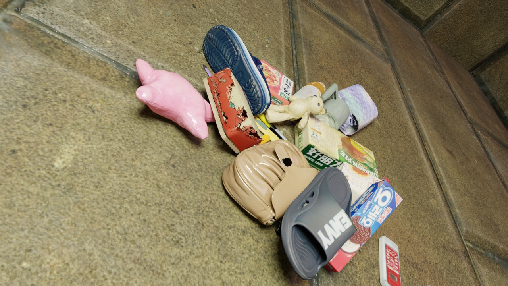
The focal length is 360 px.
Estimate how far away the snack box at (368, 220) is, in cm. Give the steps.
Edge pixels: (393, 189), (325, 266)
Actual size ≈ 20.8 cm
Size in pixels = √((393 - 325)² + (266 - 189)²) = 103 px
Depth = focal length × actual size / size in pixels = 360 × 20.8 / 103 = 72.7 cm
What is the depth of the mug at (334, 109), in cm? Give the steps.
Edge pixels: (337, 85), (314, 116)
Actual size ≈ 10.7 cm
Size in pixels = √((337 - 314)² + (116 - 85)²) = 39 px
Depth = focal length × actual size / size in pixels = 360 × 10.7 / 39 = 98.8 cm
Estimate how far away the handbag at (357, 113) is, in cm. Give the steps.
Edge pixels: (354, 84), (354, 133)
Actual size ≈ 15.4 cm
Size in pixels = 133 - 84 = 49 px
Depth = focal length × actual size / size in pixels = 360 × 15.4 / 49 = 113.1 cm
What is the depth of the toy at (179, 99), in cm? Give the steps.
Edge pixels: (138, 75), (214, 120)
Actual size ≈ 17.1 cm
Size in pixels = √((214 - 138)² + (120 - 75)²) = 88 px
Depth = focal length × actual size / size in pixels = 360 × 17.1 / 88 = 70.0 cm
